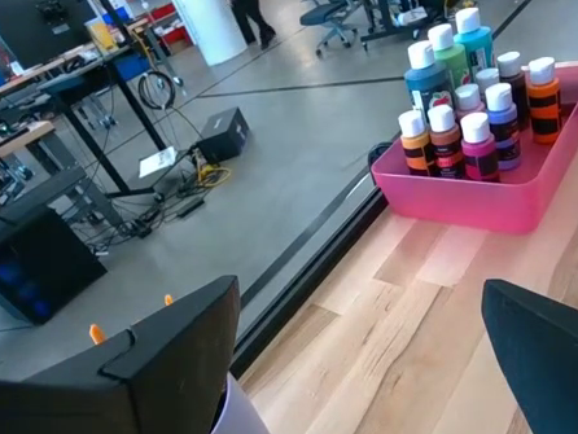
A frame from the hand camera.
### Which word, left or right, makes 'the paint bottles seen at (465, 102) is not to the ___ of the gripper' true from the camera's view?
left

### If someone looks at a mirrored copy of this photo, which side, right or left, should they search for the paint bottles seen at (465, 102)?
left

